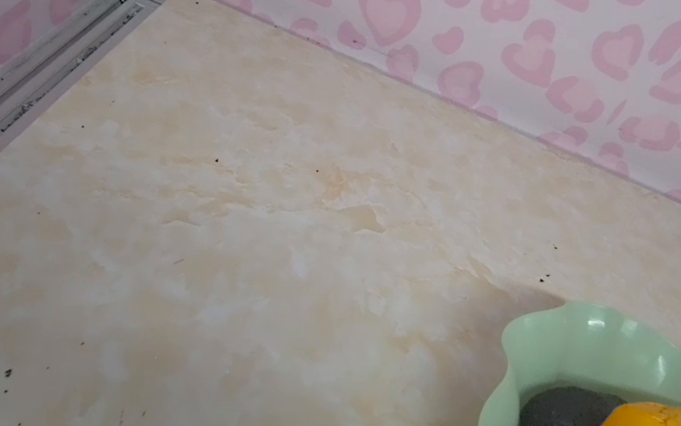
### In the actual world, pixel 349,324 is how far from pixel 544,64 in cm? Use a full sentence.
Measured in 3D, the distance from pixel 349,324 to pixel 544,64 is 39.5 cm.

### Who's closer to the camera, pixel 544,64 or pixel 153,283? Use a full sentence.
Of the two, pixel 544,64 and pixel 153,283, the one nearest the camera is pixel 153,283.

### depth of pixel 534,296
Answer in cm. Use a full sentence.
From the lens, pixel 534,296 is about 45.9 cm away.

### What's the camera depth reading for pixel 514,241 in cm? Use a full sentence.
Seen from the camera, pixel 514,241 lies at a depth of 49.6 cm.

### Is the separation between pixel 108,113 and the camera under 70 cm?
Yes

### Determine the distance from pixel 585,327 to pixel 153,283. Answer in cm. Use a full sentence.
Pixel 153,283 lies at a distance from pixel 585,327 of about 30.6 cm.

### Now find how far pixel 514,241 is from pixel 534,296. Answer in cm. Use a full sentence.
In the real scene, pixel 534,296 and pixel 514,241 are separated by 5.7 cm, point to point.

